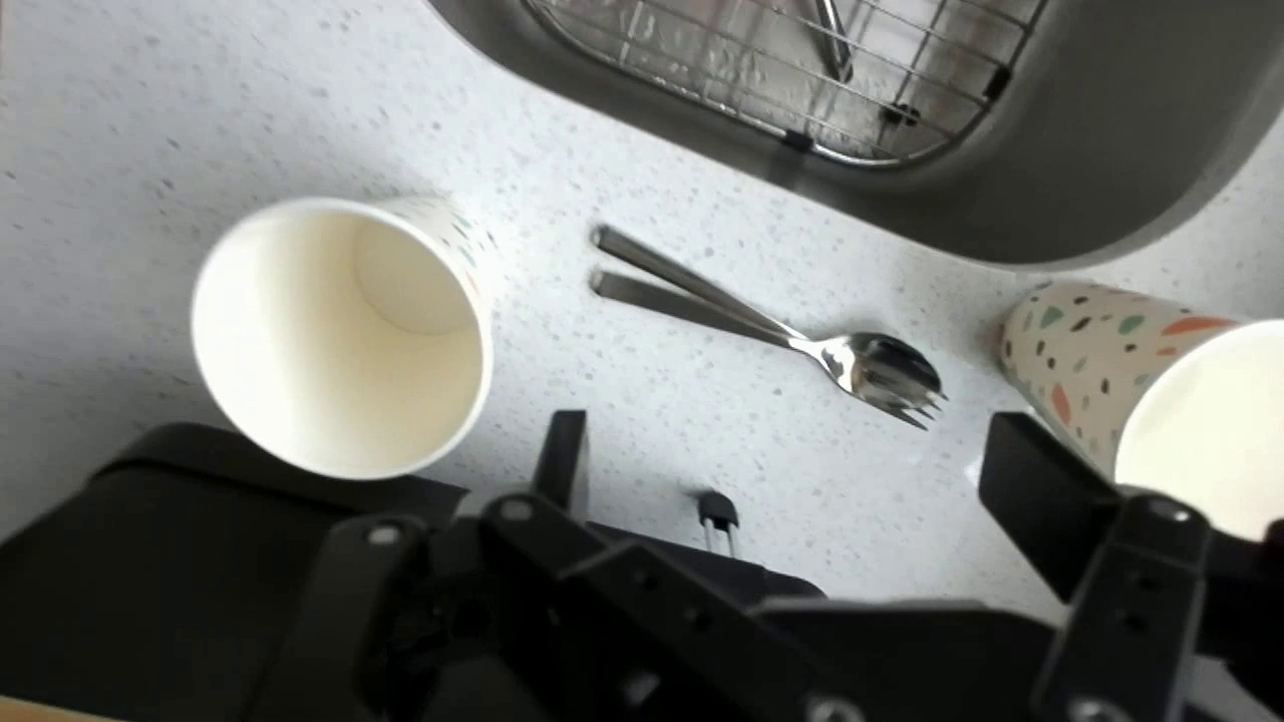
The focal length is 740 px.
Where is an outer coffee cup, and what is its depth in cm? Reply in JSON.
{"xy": [341, 342], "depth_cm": 29.1}
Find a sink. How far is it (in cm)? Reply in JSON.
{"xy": [1144, 131], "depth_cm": 39.3}
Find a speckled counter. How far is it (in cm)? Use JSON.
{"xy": [252, 120], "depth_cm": 30.2}
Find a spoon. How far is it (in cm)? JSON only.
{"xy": [848, 352], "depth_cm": 33.4}
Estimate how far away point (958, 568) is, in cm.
39.6
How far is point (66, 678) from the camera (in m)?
0.185
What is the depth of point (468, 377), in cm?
25.0
